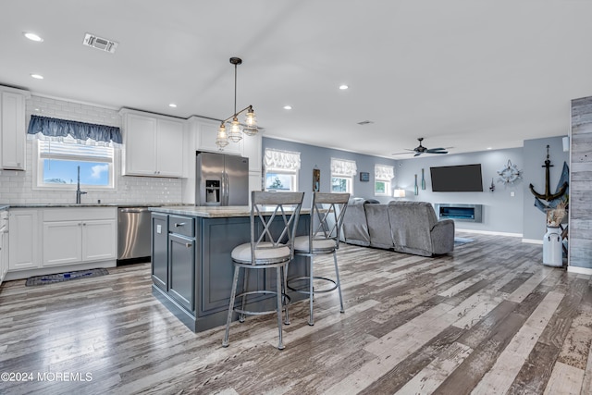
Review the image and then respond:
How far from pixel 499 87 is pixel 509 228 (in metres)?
5.66

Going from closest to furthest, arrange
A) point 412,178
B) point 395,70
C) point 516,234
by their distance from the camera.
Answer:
point 395,70 → point 516,234 → point 412,178

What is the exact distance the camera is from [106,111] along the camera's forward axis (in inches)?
181

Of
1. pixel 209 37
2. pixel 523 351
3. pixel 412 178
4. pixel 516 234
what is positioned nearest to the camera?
pixel 523 351

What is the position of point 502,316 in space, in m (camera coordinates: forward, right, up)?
(2.51, 1.77, -1.02)

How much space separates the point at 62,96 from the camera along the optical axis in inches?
162

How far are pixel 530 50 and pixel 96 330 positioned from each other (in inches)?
176

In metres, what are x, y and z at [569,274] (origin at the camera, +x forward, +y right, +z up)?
(3.99, 3.71, -1.04)

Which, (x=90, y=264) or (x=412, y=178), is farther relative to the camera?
(x=412, y=178)

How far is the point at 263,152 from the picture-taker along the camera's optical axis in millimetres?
6680

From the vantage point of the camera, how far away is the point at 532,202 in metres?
6.68

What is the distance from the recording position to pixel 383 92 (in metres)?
3.91

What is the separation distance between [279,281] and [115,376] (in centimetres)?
107

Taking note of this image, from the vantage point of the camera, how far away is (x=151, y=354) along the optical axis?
189cm

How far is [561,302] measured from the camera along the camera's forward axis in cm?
287

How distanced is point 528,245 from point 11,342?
8167 millimetres

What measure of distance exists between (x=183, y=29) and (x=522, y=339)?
3.55 metres

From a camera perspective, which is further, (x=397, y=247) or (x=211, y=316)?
(x=397, y=247)

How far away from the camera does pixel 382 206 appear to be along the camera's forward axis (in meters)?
5.52

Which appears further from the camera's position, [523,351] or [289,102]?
[289,102]

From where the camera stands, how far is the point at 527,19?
2.30 m

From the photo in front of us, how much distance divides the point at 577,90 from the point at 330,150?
5.18 m

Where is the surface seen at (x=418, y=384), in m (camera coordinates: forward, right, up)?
(1.60, 0.67, -1.02)
